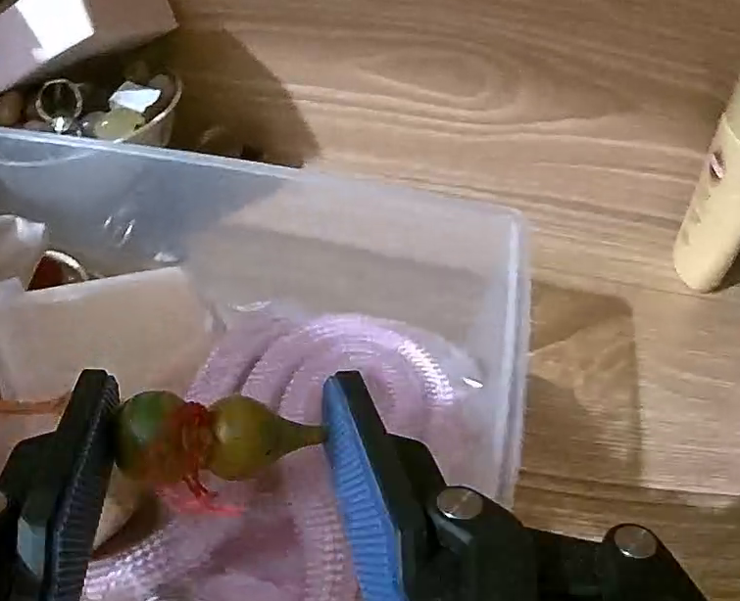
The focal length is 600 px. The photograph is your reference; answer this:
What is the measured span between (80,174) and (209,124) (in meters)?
0.117

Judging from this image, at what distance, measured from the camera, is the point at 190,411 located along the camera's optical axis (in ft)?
0.349

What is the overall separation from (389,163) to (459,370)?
6.87 inches

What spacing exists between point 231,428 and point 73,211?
6.43 inches

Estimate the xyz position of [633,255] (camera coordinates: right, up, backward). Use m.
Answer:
(0.135, 0.019, -0.285)

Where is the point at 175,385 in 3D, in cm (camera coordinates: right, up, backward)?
(-5.2, -2.4, -15.8)

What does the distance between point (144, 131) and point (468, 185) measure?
6.53 inches

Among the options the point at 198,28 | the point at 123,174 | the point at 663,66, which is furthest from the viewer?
the point at 198,28

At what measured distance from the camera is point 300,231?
201 millimetres

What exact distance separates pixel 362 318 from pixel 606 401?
0.383ft

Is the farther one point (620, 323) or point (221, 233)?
point (620, 323)

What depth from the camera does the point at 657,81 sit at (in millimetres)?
253

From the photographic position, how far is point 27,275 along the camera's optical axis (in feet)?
0.606

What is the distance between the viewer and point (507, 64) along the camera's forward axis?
26.5 cm

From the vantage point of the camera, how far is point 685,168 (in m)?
0.280

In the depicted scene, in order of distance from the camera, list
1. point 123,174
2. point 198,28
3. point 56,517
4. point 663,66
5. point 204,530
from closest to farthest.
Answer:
point 56,517 → point 204,530 → point 123,174 → point 663,66 → point 198,28

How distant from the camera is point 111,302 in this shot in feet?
0.522

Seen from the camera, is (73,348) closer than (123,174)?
Yes

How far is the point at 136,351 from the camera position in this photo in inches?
6.10

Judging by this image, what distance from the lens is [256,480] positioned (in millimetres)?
135

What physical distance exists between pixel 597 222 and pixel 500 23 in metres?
0.113

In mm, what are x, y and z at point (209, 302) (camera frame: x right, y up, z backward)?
(-47, -1, -175)

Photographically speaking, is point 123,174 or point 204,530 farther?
point 123,174
